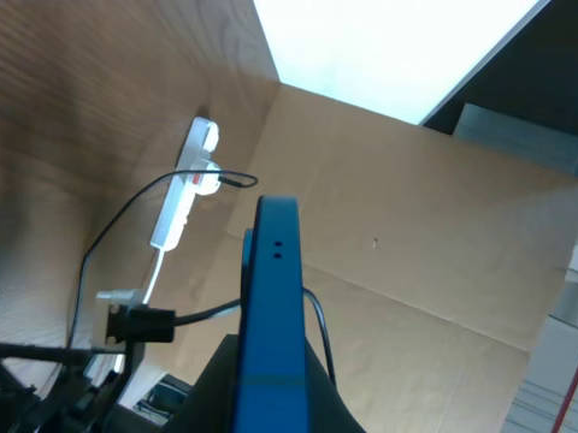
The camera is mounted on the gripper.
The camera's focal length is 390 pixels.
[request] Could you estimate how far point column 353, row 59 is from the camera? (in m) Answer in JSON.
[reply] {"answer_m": 0.716}
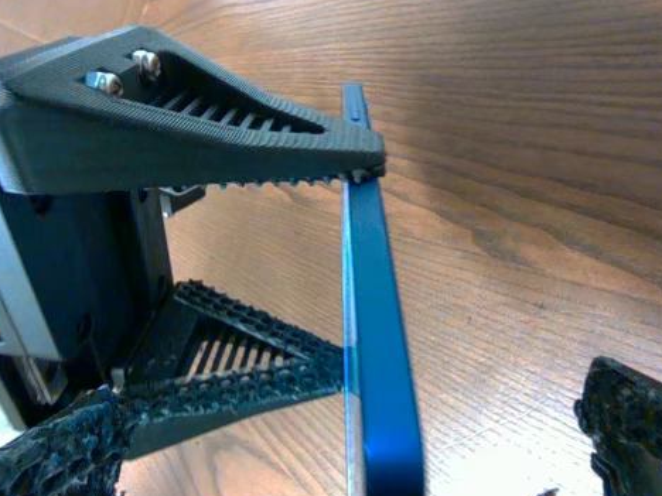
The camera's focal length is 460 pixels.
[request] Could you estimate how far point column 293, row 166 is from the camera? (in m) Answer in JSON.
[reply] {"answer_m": 0.101}
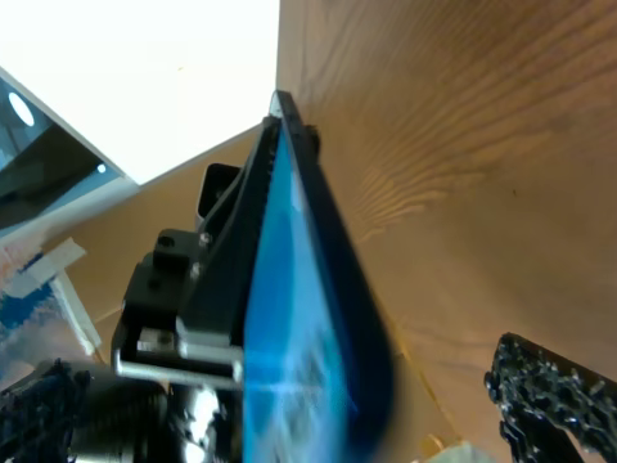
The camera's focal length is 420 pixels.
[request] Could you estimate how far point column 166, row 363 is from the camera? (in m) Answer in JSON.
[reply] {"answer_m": 0.161}
